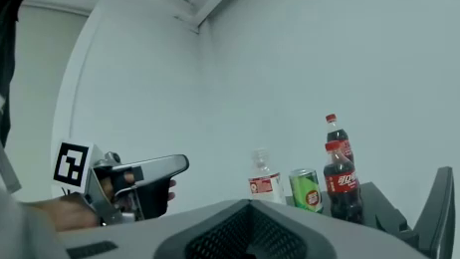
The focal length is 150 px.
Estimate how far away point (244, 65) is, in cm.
107.4
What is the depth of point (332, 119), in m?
0.415
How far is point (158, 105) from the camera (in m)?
0.909
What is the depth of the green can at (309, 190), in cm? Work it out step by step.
Actual span ≈ 6.3 cm
Edge pixels: (292, 194), (320, 189)
Apparent span = √((320 − 292)² + (194 − 189)²) = 28 px
Distance from the camera = focal length × actual span / apparent span = 150 × 6.3 / 28 = 33.8 cm
